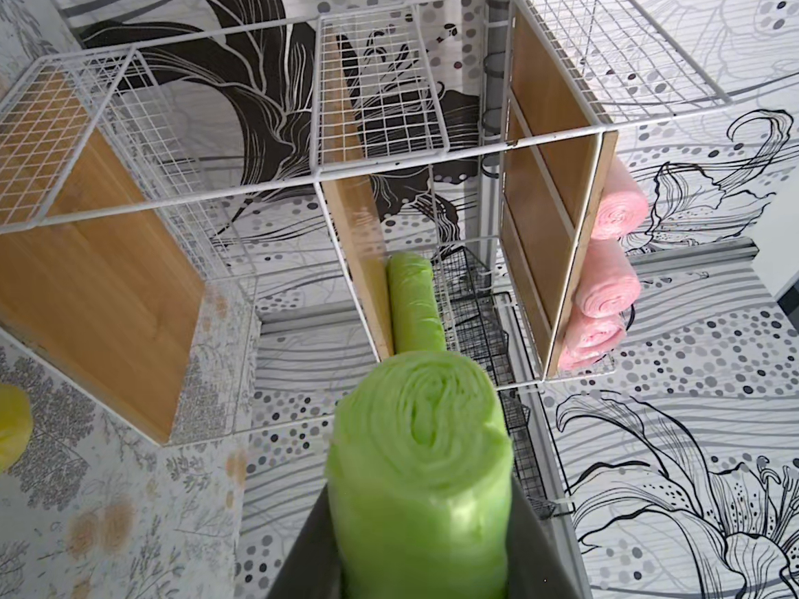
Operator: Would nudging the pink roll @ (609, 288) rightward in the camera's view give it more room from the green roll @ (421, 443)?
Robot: yes
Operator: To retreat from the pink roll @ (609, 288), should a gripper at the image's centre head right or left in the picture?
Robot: left
